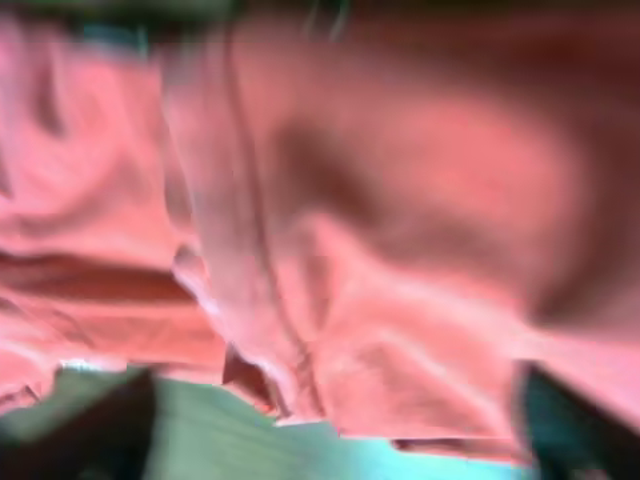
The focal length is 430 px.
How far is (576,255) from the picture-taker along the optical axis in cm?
13.6

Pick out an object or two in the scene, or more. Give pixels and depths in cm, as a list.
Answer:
- red cloth (379, 267): 15.3 cm

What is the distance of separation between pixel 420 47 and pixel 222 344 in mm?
149

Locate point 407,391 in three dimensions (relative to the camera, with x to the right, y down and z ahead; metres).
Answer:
(0.038, 0.066, 0.188)

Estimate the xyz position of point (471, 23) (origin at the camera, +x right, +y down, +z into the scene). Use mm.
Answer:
(41, -58, 114)

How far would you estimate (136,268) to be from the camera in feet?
0.624

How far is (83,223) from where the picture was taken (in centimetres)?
18.1

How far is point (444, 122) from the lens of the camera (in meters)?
0.127

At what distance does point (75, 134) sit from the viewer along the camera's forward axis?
0.162 metres

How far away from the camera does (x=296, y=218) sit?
0.152m

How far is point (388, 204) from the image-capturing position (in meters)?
0.146

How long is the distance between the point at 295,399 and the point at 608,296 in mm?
135

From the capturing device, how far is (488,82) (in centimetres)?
11.9

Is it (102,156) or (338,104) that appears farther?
(102,156)

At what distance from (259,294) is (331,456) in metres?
0.122

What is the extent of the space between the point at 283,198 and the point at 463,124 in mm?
64

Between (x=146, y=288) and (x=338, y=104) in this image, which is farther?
(x=146, y=288)

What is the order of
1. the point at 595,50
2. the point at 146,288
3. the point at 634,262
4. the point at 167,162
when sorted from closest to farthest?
the point at 595,50, the point at 634,262, the point at 167,162, the point at 146,288
